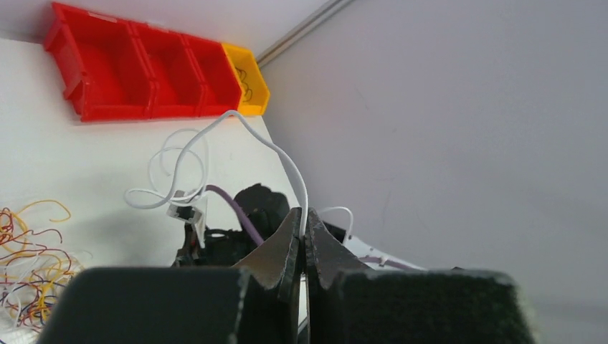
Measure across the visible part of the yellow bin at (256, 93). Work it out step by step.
True size ≈ 19.0 cm
Edges: (241, 47), (256, 114)
Size in the image = √((256 − 241)² + (114 − 47)²) = 69 px
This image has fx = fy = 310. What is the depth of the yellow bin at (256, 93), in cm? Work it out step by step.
Distance from the camera = focal length × true size / size in the image = 310 × 19.0 / 69 = 85.4 cm
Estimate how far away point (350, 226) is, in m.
0.875
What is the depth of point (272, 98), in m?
0.983
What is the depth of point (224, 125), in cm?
81.0
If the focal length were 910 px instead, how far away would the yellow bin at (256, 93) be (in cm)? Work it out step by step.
Distance from the camera = focal length × true size / size in the image = 910 × 19.0 / 69 = 250.6 cm
